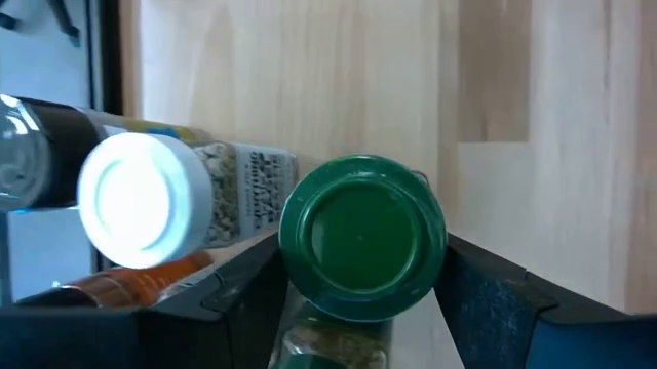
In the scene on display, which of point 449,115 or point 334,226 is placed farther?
point 449,115

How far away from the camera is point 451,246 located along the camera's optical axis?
0.295ft

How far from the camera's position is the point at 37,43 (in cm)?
28.4

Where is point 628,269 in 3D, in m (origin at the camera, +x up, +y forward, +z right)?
(-0.051, 0.203, 0.184)

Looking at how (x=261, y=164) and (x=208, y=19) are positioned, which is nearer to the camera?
(x=261, y=164)

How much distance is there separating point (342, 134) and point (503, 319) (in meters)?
0.145

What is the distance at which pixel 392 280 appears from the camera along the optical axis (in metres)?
0.082

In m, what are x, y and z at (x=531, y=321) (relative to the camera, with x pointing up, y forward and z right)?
(-0.024, 0.059, 0.036)

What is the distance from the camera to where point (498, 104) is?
21.6 centimetres

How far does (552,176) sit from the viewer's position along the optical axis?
21.1 centimetres

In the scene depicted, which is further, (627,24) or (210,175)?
(627,24)

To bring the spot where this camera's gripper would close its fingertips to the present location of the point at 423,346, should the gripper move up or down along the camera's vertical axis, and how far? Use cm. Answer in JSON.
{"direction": "down", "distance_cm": 7.4}

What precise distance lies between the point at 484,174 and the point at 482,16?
0.104 m

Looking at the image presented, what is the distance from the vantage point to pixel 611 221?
0.204m

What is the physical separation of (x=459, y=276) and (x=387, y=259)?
0.064 feet

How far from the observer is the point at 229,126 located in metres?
0.214

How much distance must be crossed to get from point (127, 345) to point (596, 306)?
0.075 metres

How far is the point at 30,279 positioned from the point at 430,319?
0.352 m

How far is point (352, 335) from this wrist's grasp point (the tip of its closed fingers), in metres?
0.036

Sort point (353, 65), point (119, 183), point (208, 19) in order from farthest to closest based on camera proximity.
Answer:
1. point (208, 19)
2. point (353, 65)
3. point (119, 183)

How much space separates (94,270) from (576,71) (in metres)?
0.388

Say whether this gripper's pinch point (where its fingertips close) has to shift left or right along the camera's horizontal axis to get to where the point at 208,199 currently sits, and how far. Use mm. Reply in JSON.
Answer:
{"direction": "left", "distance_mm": 51}

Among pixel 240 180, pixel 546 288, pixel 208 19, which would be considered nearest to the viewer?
pixel 546 288

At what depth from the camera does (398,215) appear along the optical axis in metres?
0.083

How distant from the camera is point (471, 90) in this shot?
0.220 metres

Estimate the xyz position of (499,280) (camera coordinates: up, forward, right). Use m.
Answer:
(-0.019, 0.069, 0.035)

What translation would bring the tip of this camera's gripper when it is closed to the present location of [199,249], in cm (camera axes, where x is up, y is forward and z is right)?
(-0.3, 0.8, -5.7)
